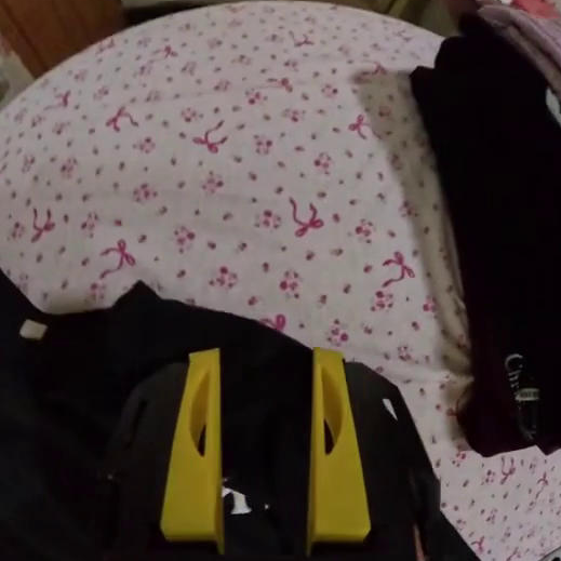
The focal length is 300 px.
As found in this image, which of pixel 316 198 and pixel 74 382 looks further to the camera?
pixel 316 198

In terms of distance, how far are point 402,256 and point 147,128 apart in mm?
294

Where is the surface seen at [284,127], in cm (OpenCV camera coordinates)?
(0.6, -16.4, 31.0)

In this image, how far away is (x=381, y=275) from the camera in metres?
0.28

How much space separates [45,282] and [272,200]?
232mm

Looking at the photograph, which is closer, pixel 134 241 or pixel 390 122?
pixel 134 241

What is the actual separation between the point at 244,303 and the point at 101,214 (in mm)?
167

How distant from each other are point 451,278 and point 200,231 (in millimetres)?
249

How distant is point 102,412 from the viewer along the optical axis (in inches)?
8.37

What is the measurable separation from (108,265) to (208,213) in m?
0.10

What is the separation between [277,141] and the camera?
11.96 inches

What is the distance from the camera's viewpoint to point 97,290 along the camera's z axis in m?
0.25

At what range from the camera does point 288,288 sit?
0.872 feet

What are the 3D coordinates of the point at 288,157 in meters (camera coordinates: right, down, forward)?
(0.008, -0.125, 0.300)

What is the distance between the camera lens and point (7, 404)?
19.8 cm

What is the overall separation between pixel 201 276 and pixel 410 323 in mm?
196

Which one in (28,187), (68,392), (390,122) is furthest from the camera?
(390,122)

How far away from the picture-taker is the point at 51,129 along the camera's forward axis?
289 mm

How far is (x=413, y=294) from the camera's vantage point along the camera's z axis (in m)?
0.28

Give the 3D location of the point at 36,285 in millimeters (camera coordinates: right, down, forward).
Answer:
(-237, -8, 240)

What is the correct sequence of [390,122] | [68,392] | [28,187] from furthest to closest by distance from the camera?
[390,122], [28,187], [68,392]

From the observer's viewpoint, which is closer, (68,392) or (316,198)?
(68,392)

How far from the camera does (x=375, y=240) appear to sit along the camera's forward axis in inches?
11.31
